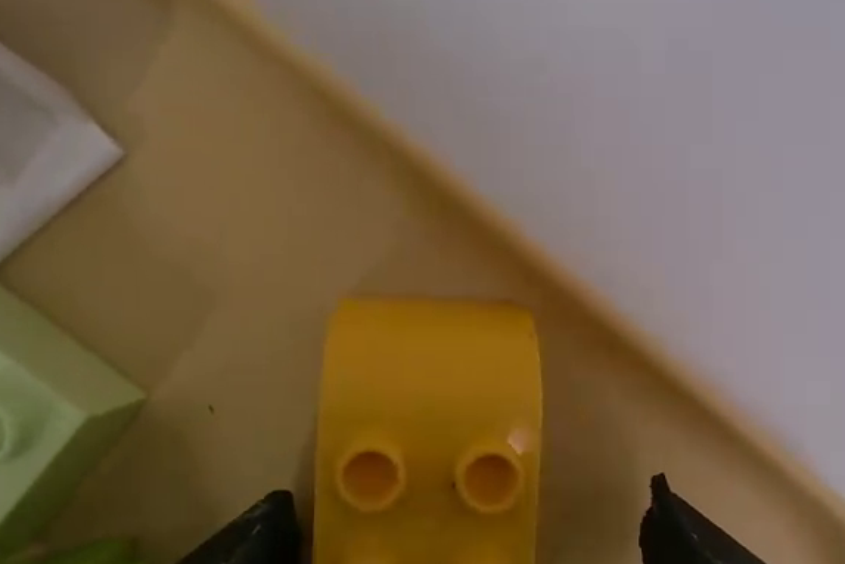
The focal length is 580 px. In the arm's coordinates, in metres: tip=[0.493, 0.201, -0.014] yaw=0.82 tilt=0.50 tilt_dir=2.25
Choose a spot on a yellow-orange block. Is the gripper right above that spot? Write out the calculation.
Yellow-orange block: at (426, 400)
Where the gripper would land: (468, 524)
Offset right in the picture ≈ -0.006 m
Offset up in the picture ≈ 0.021 m
Picture right, in the arm's axes = (cos(yaw), sin(yaw)) = (cos(0.82), sin(0.82)) = (0.682, 0.731)
Picture up, in the arm's axes = (-sin(yaw), cos(yaw)) = (-0.731, 0.682)
Move = offset right × picture right + offset up × picture up = -0.006 × (0.682, 0.731) + 0.021 × (-0.731, 0.682) = (-0.019, 0.010) m
Goal = tip + move = (0.493, 0.201) + (-0.019, 0.010) = (0.474, 0.211) m
Distance to move = √((-0.019)² + 0.010²) = 0.021 m
Lined up (within 0.02 m)? 0.021 ≥ 0.02, so no
